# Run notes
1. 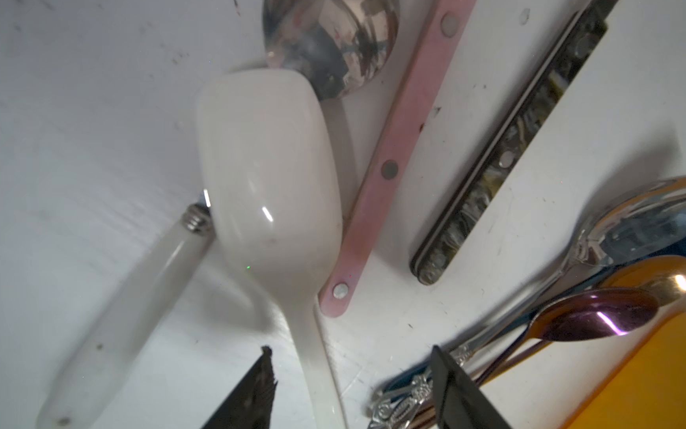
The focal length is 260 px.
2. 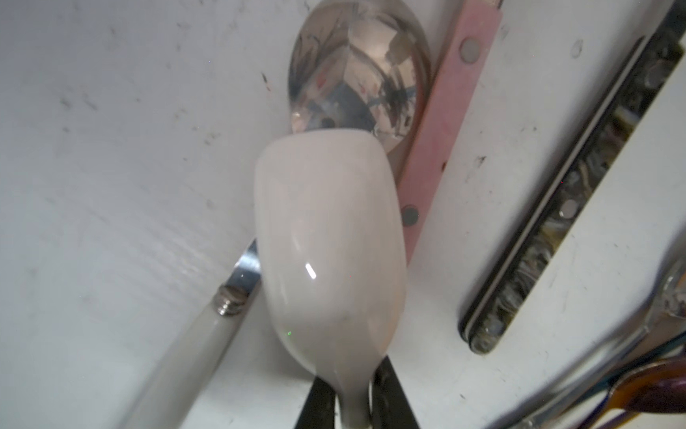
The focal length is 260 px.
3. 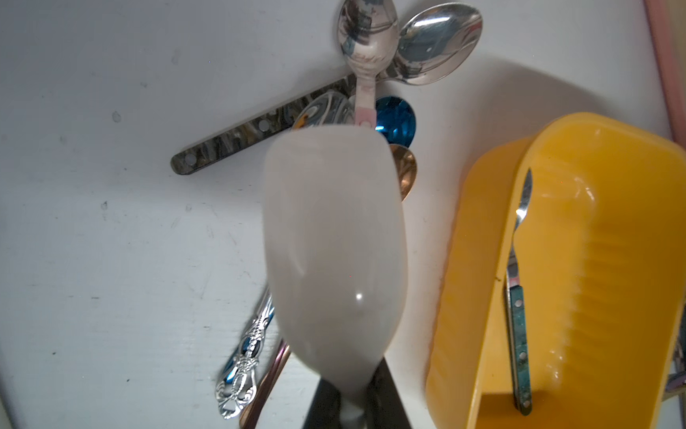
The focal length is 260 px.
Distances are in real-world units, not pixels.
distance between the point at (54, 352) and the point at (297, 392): 0.147m
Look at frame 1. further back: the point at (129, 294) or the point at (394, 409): the point at (394, 409)
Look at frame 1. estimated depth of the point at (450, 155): 0.106m
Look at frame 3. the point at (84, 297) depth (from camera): 0.162m
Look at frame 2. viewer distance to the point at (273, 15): 0.071m
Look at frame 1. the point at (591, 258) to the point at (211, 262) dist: 0.176m
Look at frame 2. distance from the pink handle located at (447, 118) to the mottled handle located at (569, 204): 0.052m
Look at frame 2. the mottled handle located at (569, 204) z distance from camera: 0.087m
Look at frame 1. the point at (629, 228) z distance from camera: 0.120m
